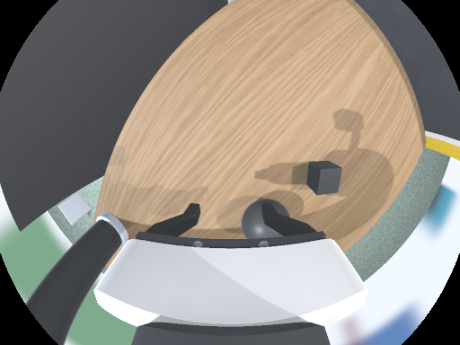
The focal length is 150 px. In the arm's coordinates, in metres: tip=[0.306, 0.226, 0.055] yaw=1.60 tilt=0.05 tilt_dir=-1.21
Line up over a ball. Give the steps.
Ball: at (256, 222)
Going straight down, the gripper lands at: (233, 175)
Gap right in the picture ≈ 0.028 m
Gap up in the picture ≈ -0.037 m
Picture right, in the arm's axes = (cos(yaw), sin(yaw)) = (cos(1.60), sin(1.60)) = (-0.029, 1.000)
Picture up, in the arm's axes = (-sin(yaw), cos(yaw)) = (-1.000, -0.029)
Move = gap right · picture right + gap up · picture up = 0.028 · (-0.029, 1.000) + (-0.037) · (-1.000, -0.029) = (0.036, 0.029) m
New position = tip + move = (0.306, 0.226) + (0.036, 0.029) = (0.342, 0.255) m
Length of the move = √(0.036² + 0.029²) = 0.046 m
Already lined up (within 0.02 m)? 0.046 ≥ 0.02, so no
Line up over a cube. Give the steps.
Cube: at (323, 177)
Going straight down, the gripper lands at: (233, 175)
Gap right in the picture ≈ 0.114 m
Gap up in the picture ≈ 0.011 m
Picture right, in the arm's axes = (cos(yaw), sin(yaw)) = (cos(1.60), sin(1.60)) = (-0.029, 1.000)
Picture up, in the arm's axes = (-sin(yaw), cos(yaw)) = (-1.000, -0.029)
Move = gap right · picture right + gap up · picture up = 0.114 · (-0.029, 1.000) + 0.011 · (-1.000, -0.029) = (-0.014, 0.114) m
New position = tip + move = (0.306, 0.226) + (-0.014, 0.114) = (0.292, 0.340) m
Length of the move = √((-0.014)² + 0.114²) = 0.115 m
Already lined up (within 0.02 m)? 0.115 ≥ 0.02, so no
